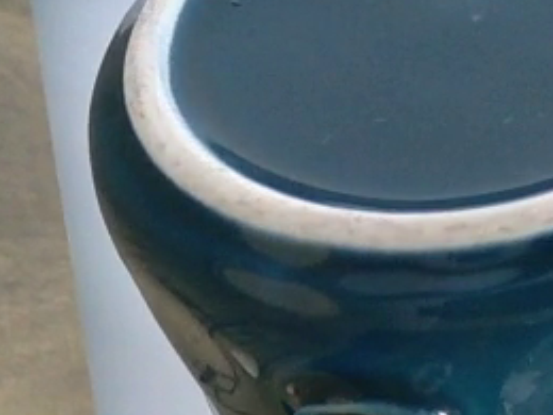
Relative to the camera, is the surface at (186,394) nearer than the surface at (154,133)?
No.

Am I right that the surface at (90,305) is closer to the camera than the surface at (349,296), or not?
No.

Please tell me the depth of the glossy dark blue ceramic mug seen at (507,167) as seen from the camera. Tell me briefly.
Around 81 millimeters.

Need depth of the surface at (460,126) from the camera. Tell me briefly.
Approximately 86 millimeters.

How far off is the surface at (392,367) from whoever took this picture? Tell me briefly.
Estimated at 76 millimeters.

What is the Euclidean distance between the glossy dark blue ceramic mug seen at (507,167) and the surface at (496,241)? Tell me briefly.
Somewhere around 11 millimeters.

